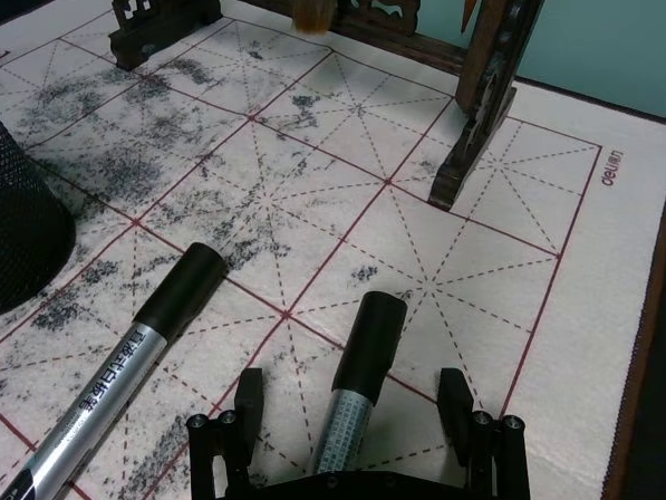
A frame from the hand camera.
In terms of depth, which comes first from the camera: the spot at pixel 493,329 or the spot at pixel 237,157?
spot at pixel 493,329
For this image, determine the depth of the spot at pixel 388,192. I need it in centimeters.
24.8
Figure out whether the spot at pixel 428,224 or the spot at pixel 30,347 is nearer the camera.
spot at pixel 30,347
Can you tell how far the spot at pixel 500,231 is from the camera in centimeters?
23.2
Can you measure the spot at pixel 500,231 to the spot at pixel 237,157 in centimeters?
15.6
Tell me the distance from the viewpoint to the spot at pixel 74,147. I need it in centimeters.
26.8
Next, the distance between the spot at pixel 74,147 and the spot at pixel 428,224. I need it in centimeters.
22.0
